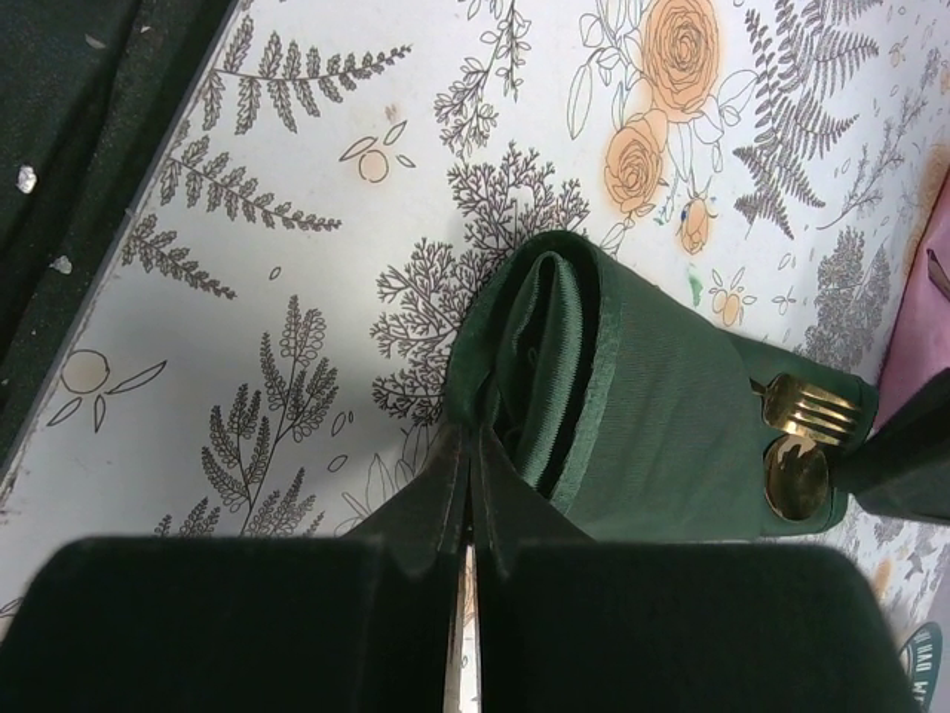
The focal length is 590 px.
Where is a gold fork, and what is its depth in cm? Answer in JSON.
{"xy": [803, 409], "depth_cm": 25.5}
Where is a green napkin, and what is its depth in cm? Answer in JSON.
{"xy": [621, 407], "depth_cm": 14.8}
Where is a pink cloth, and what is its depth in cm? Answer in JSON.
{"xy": [918, 352], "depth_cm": 33.1}
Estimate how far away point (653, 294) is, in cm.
16.0
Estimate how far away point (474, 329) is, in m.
0.157
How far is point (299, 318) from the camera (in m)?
0.131
